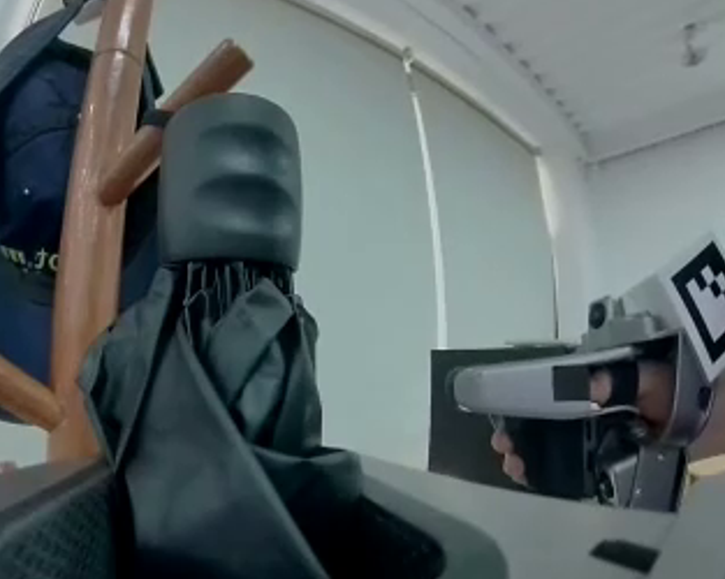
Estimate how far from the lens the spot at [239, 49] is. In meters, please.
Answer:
0.122 meters
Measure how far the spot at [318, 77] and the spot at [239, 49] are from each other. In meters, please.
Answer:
1.609 meters
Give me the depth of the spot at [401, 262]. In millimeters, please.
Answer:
1635 millimeters
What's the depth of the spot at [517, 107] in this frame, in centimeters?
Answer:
287.3 centimeters
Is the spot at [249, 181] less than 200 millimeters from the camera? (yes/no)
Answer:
yes
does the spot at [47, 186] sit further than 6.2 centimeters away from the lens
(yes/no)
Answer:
yes
